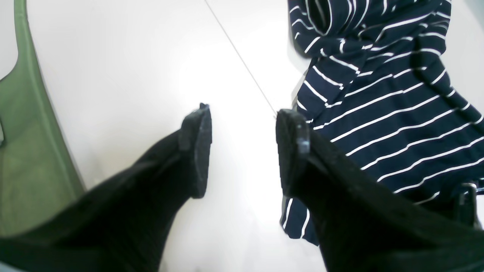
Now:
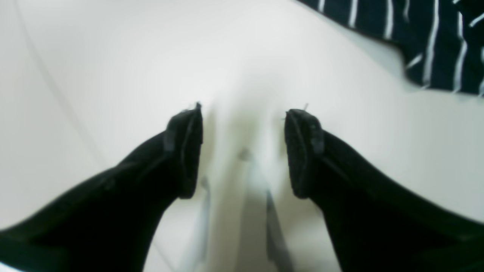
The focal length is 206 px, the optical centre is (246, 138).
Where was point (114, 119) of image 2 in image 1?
[289, 105]
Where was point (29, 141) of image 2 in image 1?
[232, 109]
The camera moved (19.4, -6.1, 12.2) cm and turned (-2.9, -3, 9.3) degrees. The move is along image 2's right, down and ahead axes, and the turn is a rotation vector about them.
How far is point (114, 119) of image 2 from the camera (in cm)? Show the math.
Match in image 1: (289, 105)
Lens distortion: small
Without the rotation = (289, 105) rotated by (2.9, 3, -9.3) degrees = (294, 86)
Parallax in x = 294 - 114 = 180 px
Pixels from centre = 294 - 246 = 48 px
Depth = (focal length * move right - pixels from centre * move ahead) / parallax = (206 * 19.4 - 48 * 12.2) / 180 = (3996.4 - 585.6) / 180 = 3410.8 / 180 = 18.9 cm
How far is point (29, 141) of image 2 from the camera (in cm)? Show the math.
Match in image 1: (232, 109)
Lens distortion: small
Without the rotation = (232, 109) rotated by (2.9, 3, -9.3) degrees = (237, 100)
Parallax in x = 237 - 29 = 208 px
Pixels from centre = 237 - 246 = -9 px
Depth = (focal length * move right - pixels from centre * move ahead) / parallax = (206 * 19.4 - (-9) * 12.2) / 208 = (3996.4 - (-109.8)) / 208 = 4106.2 / 208 = 19.7 cm
